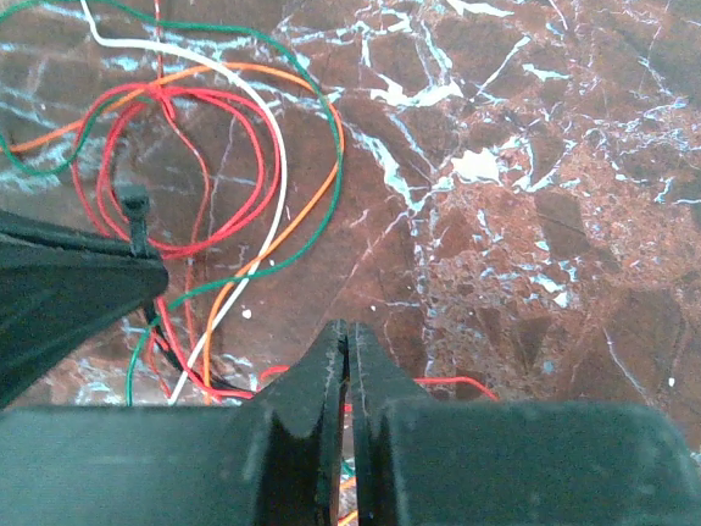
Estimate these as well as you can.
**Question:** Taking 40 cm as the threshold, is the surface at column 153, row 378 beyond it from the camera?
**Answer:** No.

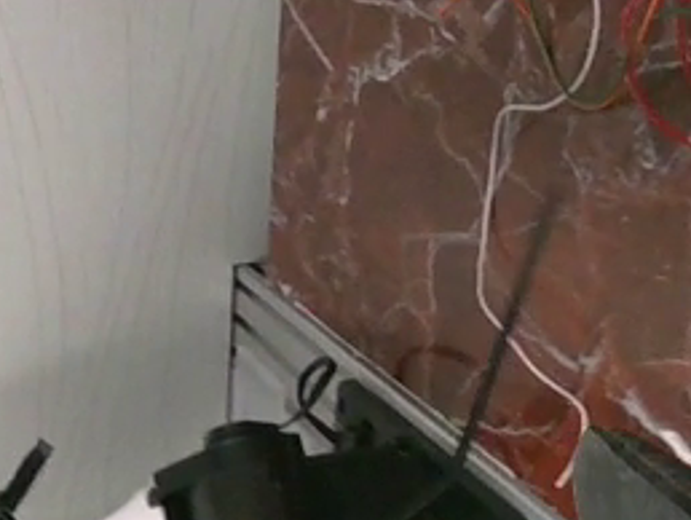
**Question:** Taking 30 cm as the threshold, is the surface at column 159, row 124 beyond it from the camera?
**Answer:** Yes.

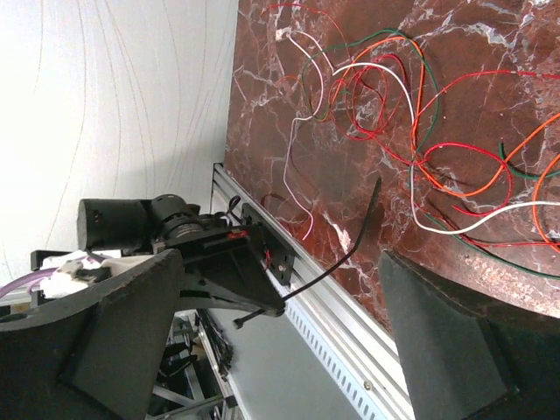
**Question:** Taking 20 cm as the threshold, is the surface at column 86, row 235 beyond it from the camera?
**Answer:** Yes.

